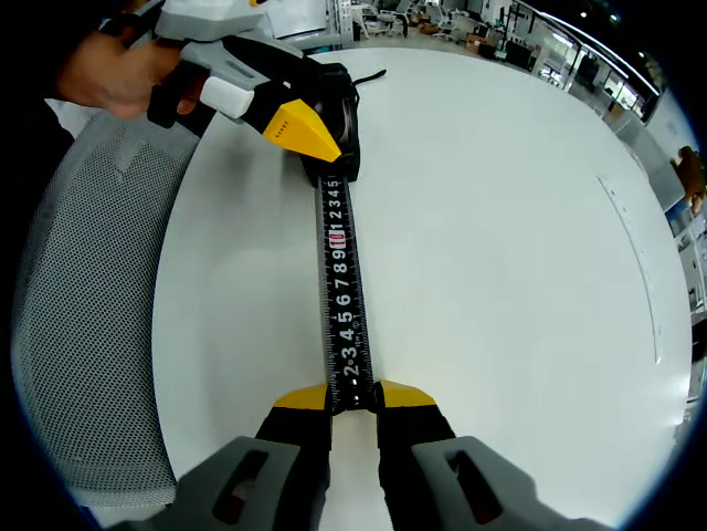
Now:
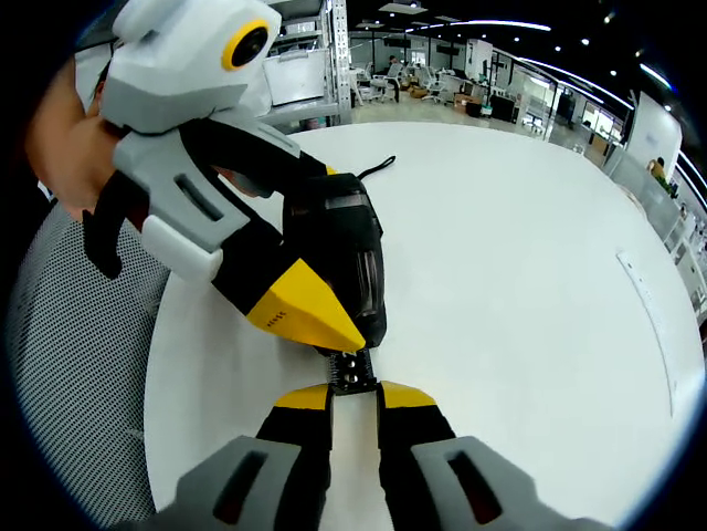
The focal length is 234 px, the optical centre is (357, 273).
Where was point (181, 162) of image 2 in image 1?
[226, 55]
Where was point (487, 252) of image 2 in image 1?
[456, 136]
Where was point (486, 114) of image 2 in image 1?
[500, 57]
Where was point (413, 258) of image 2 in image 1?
[391, 132]
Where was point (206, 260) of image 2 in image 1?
[244, 94]
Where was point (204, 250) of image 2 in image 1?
[244, 90]
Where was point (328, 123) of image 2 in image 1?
[330, 50]
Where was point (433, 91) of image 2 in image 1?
[445, 29]
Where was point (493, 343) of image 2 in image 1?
[454, 191]
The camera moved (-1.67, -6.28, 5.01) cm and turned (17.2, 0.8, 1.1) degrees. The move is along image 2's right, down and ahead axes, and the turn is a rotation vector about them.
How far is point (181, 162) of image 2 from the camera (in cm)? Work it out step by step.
In image 1: (226, 55)
Lens distortion: too large to triangulate
Depth by eye ≈ 6.4 cm
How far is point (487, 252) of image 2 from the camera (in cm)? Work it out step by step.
In image 1: (456, 136)
Lens distortion: too large to triangulate
Depth by eye ≈ 18.4 cm
